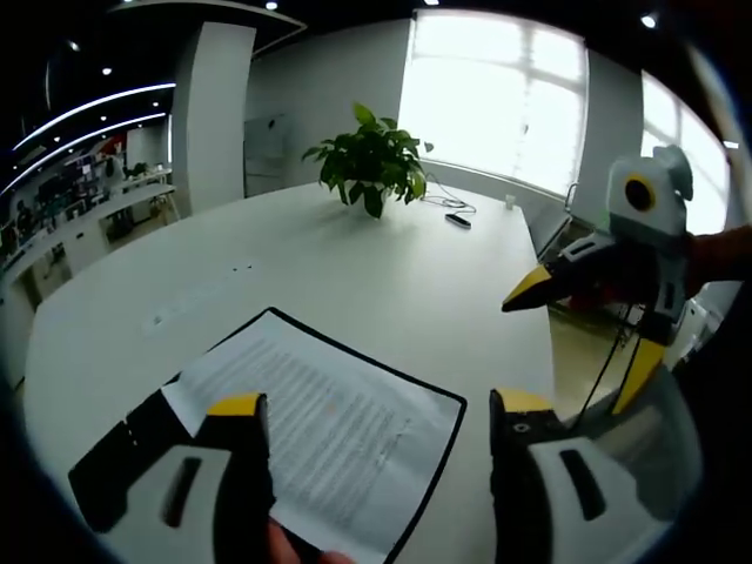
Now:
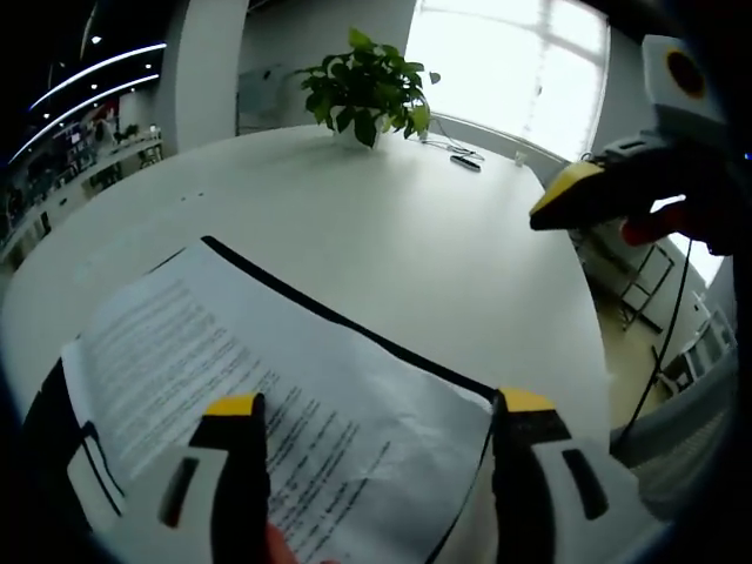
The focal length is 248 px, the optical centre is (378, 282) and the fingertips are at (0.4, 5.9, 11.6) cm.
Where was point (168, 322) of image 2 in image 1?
[267, 364]
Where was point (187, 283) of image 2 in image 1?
[271, 341]
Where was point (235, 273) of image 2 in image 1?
[299, 333]
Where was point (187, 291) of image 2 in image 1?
[274, 344]
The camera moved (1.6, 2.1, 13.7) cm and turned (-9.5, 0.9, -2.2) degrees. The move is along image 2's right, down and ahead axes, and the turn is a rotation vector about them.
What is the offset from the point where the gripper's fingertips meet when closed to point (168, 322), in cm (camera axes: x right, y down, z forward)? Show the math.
In image 1: (267, 364)
Lens distortion: too large to triangulate
Depth ≈ 13.3 cm
Right of the camera ≈ -15.6 cm
Down from the camera ≈ 3.0 cm
From the fingertips = (right, down, depth) − fingertips = (-15.6, 3.0, 13.3) − (0.4, 5.9, 11.6) = (-16.0, -2.9, 1.7) cm
Between the fingers? no
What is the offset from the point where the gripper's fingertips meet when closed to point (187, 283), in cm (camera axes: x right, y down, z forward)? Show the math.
In image 1: (271, 341)
Lens distortion: too large to triangulate
Depth ≈ 16.5 cm
Right of the camera ≈ -16.3 cm
Down from the camera ≈ 0.2 cm
From the fingertips = (right, down, depth) − fingertips = (-16.3, 0.2, 16.5) − (0.4, 5.9, 11.6) = (-16.7, -5.7, 4.9) cm
Between the fingers? no
